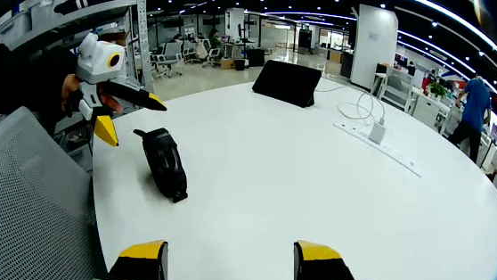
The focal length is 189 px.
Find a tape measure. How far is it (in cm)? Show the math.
Pixel: (164, 163)
Edges: (152, 131), (181, 200)
Apparent size = sqrt((181 - 152)**2 + (200 - 131)**2) = 75 px
Physical size ~ 10.9 cm
Distance = focal length * physical size / apparent size = 189 * 10.9 / 75 = 27.5 cm
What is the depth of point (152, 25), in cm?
454.7
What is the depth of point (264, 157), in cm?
34.8
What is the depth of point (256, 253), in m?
0.198
